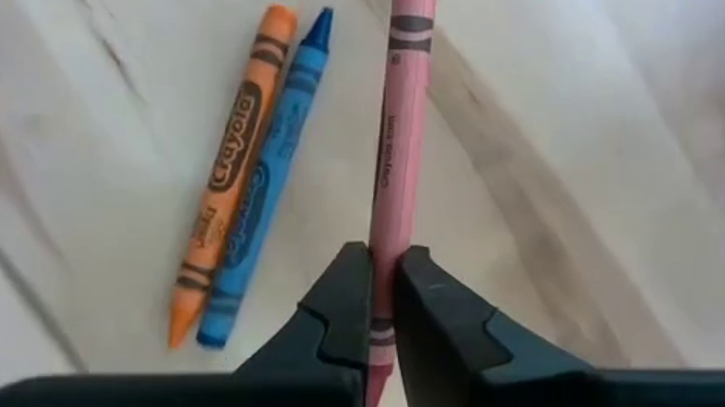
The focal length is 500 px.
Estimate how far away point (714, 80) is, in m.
0.14
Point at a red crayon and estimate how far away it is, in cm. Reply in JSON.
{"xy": [412, 16], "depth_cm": 9.1}
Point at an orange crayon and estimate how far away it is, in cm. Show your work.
Pixel: (278, 26)
Opposite edges: (172, 347), (286, 8)
Size in pixels = √((286 - 172)² + (347 - 8)²) = 358 px
True size ≈ 9.2 cm
Depth = focal length · true size / size in pixels = 500 · 9.2 / 358 = 12.8 cm
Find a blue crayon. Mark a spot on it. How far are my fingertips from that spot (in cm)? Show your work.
Where the fingertips would meet: at (392, 273), depth ≈ 10.9 cm
Blue crayon: at (267, 178), depth ≈ 12.7 cm
Forward = object depth - fingertip depth = 12.7 - 10.9 = 1.8 cm
Right of the fingertips ≈ -3.0 cm
Down from the fingertips ≈ -2.1 cm
Distance = √(forward² + right² + down²) = √(1.8² + (-3.0)² + (-2.1)²) = 4.1 cm
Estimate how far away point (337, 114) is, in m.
0.13
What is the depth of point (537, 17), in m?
0.14
